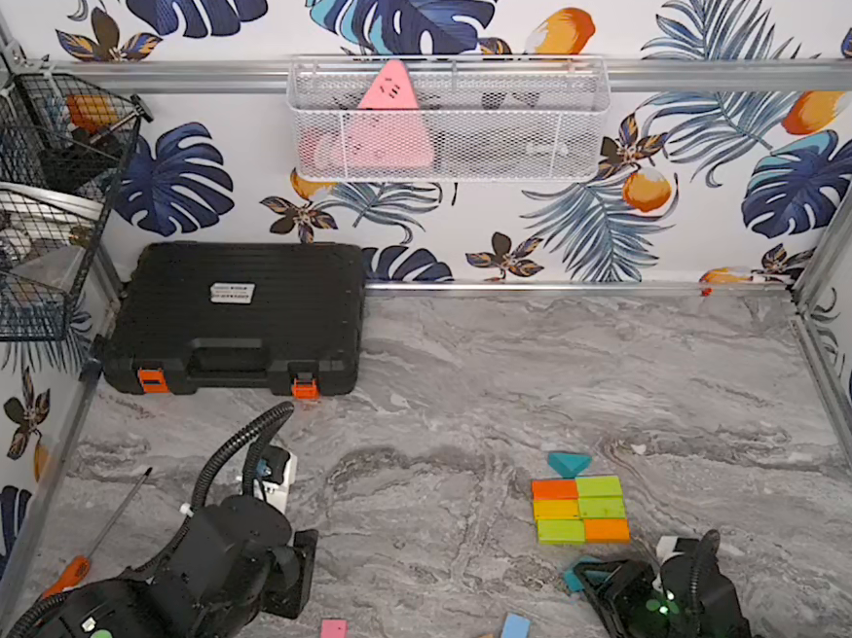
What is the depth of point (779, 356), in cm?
115.8
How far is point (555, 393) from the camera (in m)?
1.107
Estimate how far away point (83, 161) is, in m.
0.924
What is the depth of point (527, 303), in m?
1.226
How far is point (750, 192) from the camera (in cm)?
113.4
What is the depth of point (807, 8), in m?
0.908
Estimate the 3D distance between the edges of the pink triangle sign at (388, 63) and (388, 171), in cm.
13.1
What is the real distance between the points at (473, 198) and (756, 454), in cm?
56.8
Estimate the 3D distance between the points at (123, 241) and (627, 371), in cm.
85.3
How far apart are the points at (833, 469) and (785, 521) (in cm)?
12.7
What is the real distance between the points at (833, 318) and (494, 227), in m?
0.585
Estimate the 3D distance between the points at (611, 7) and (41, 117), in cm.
76.2
